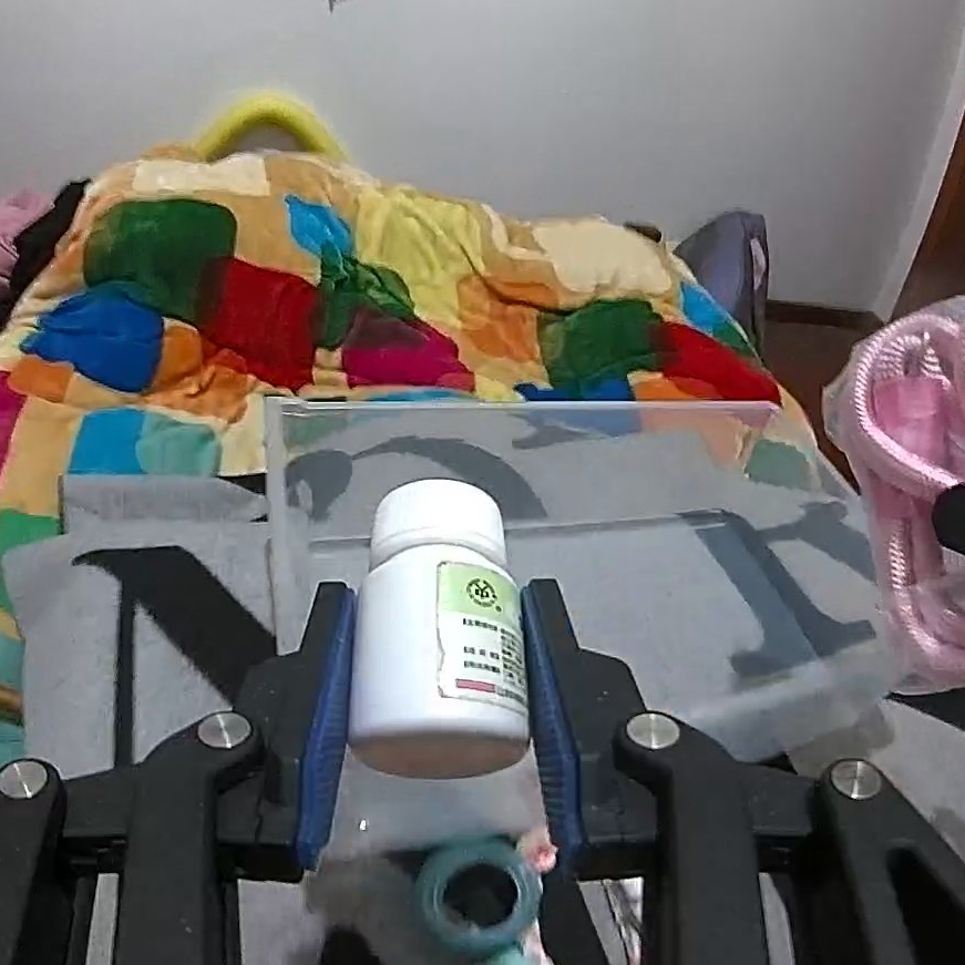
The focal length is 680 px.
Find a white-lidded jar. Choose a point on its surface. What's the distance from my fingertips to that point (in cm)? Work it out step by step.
Where the fingertips would meet: at (440, 609), depth: about 13.1 cm
White-lidded jar: at (438, 697), depth: about 9.1 cm
Forward = object depth - fingertip depth = 9.1 - 13.1 = -4.0 cm
Right of the fingertips: about 0.0 cm
Down from the fingertips: about 0.3 cm
Total distance = sqrt(forward^2 + right^2 + down^2) = sqrt((-4.0)^2 + 0.0^2 + 0.3^2) = 4.0 cm
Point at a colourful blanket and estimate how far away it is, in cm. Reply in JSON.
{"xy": [197, 293], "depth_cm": 64.0}
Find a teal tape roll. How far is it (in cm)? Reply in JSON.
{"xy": [462, 937], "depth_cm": 16.1}
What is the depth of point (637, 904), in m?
0.186
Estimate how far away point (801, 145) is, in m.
1.756
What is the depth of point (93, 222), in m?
0.628
